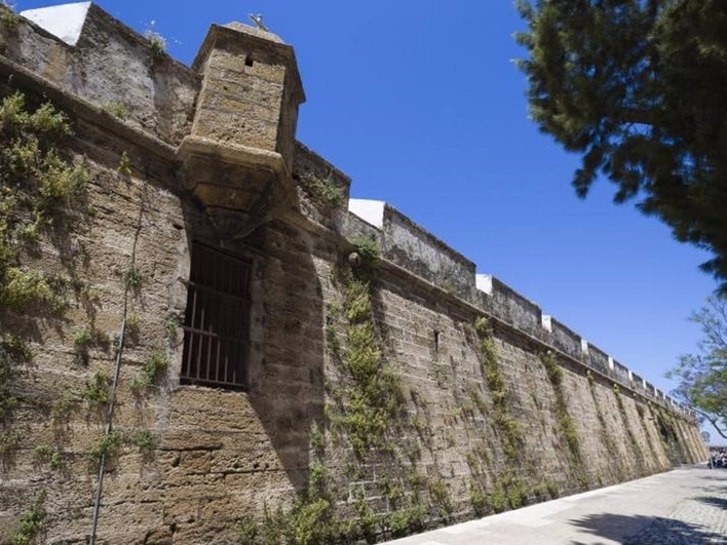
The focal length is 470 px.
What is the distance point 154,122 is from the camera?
4.80m

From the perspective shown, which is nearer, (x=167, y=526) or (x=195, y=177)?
(x=167, y=526)

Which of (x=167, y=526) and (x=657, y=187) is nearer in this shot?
(x=167, y=526)

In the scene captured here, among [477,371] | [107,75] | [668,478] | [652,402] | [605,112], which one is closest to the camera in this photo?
[107,75]

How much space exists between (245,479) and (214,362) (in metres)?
1.19

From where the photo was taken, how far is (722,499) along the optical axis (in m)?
11.1

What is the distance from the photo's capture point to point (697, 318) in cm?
2353

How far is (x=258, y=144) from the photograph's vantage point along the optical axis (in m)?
4.79

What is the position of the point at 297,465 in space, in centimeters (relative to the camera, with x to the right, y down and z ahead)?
(-73, 213, 517)

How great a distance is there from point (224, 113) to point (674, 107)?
4691 millimetres

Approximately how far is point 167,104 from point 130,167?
894 mm

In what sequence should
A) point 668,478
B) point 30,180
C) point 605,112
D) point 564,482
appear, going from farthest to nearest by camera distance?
point 668,478 > point 564,482 > point 605,112 > point 30,180

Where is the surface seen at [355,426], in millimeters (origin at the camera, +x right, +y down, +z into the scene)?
(-98, 1997, 6077)

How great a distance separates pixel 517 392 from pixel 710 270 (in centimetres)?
631

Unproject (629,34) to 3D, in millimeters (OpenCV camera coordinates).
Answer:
(3177, -2838, 5531)

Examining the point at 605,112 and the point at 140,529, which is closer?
the point at 140,529

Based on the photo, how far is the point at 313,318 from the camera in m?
6.03

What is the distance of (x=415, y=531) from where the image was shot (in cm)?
638

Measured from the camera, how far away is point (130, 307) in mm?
4201

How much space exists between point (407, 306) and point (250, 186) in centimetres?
399

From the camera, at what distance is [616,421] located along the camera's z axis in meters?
18.1

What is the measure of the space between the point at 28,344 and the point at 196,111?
2785 mm

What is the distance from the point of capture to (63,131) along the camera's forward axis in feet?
13.3
